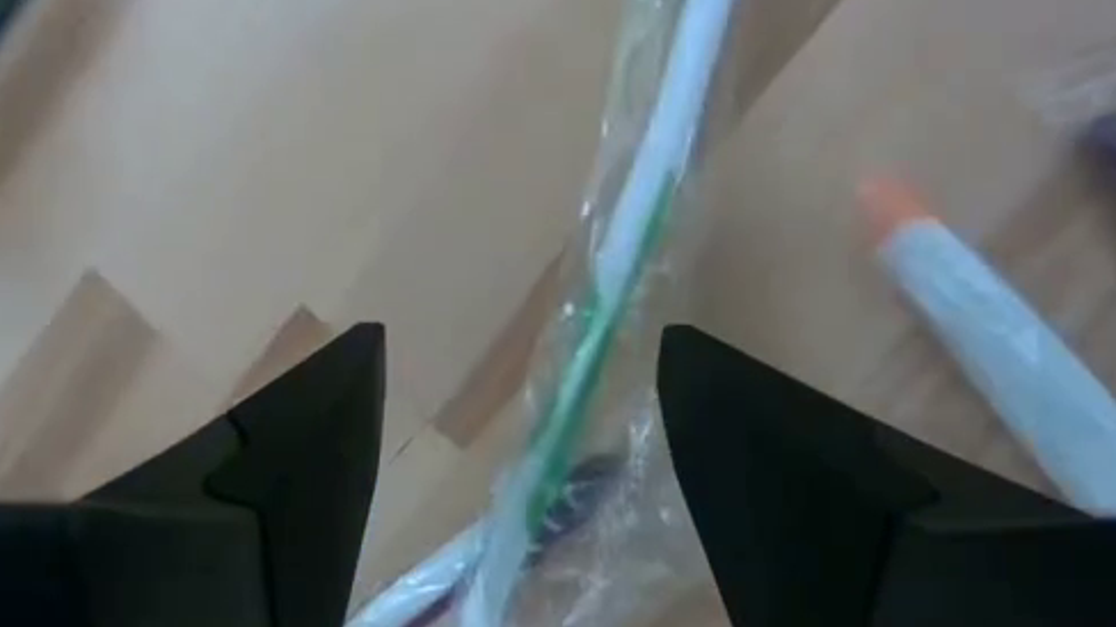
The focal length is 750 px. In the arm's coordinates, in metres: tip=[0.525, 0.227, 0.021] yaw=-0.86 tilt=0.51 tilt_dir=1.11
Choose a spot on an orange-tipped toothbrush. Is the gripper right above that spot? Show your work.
Orange-tipped toothbrush: pixel (1002, 351)
Going straight down, the gripper lands at: (543, 344)
Gap right in the image ≈ 0.073 m
Gap up in the image ≈ 0.000 m
Image right, in the arm's axes = (cos(yaw), sin(yaw)) = (cos(-0.86), sin(-0.86)) = (0.652, -0.758)
Image up, in the arm's axes = (-sin(yaw), cos(yaw)) = (0.758, 0.652)
Move = gap right · image right + gap up · image up = 0.073 · (0.652, -0.758) + 0.000 · (0.758, 0.652) = (0.048, -0.055) m
Target = tip + move = (0.525, 0.227) + (0.048, -0.055) = (0.573, 0.172) m
Length of the move = √(0.048² + (-0.055)²) = 0.073 m
Lined up (within 0.02 m)? 0.073 ≥ 0.02, so no
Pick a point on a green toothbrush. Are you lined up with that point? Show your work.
Green toothbrush: pixel (623, 248)
Going straight down, the gripper lands at: (543, 344)
Gap right in the image ≈ 0.014 m
Gap up in the image ≈ 0.018 m
Image right, in the arm's axes = (cos(yaw), sin(yaw)) = (cos(-0.86), sin(-0.86)) = (0.652, -0.758)
Image up, in the arm's axes = (-sin(yaw), cos(yaw)) = (0.758, 0.652)
Move = gap right · image right + gap up · image up = 0.014 · (0.652, -0.758) + 0.018 · (0.758, 0.652) = (0.023, 0.001) m
Target = tip + move = (0.525, 0.227) + (0.023, 0.001) = (0.548, 0.228) m
Length of the move = √(0.023² + 0.001²) = 0.023 m
Lined up (within 0.02 m)? 0.023 ≥ 0.02, so no
